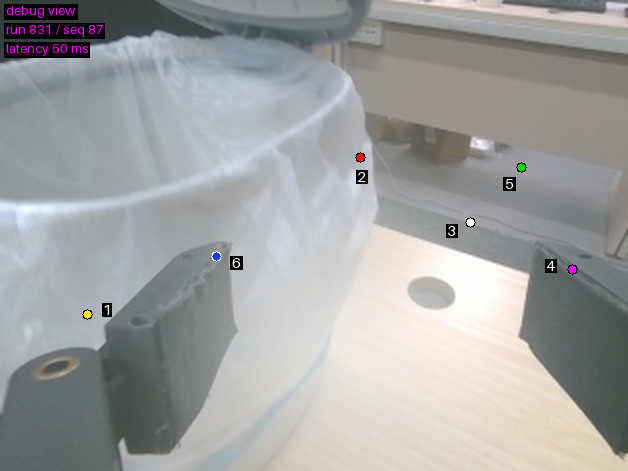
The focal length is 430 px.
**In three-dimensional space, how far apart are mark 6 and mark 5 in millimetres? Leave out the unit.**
2178

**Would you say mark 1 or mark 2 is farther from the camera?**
mark 2

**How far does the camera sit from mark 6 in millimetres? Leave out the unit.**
90

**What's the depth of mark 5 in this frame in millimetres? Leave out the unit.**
1987

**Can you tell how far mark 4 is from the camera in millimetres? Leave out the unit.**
76

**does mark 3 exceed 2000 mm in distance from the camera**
No

